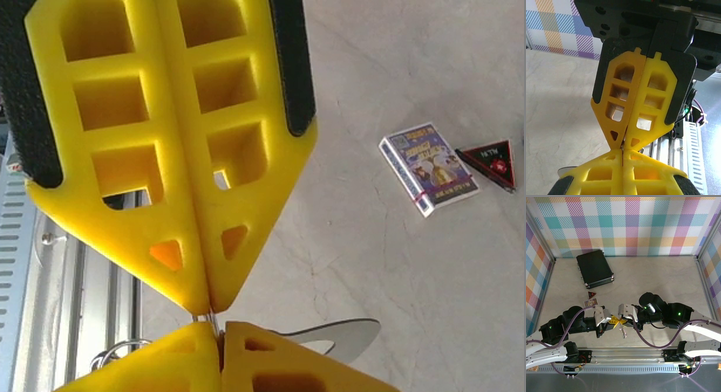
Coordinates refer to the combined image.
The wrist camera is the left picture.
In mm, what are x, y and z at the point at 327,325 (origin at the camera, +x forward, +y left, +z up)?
(397, -54, -108)

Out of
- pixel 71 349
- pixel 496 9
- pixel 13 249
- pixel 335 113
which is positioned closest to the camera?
pixel 71 349

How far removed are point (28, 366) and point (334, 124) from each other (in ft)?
1.200

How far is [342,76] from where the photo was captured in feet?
1.746

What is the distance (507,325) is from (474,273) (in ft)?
0.163

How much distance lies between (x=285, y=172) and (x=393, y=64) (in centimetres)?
51.5

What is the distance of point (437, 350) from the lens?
1.322ft

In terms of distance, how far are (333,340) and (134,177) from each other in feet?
1.127

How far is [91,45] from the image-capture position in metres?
0.073

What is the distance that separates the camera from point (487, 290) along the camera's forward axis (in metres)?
0.435

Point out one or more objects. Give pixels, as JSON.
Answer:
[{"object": "keyring", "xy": [342, 333]}, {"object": "small ring", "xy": [111, 350]}]

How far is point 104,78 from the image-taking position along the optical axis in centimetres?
6.9

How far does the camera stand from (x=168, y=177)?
2.95 inches

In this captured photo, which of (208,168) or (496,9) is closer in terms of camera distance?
(208,168)

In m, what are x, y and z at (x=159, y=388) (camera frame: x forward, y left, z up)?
(0.072, 0.016, -0.030)

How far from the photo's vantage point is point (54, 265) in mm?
383

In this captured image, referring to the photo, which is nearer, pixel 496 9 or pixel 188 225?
pixel 188 225

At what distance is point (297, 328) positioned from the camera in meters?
0.393
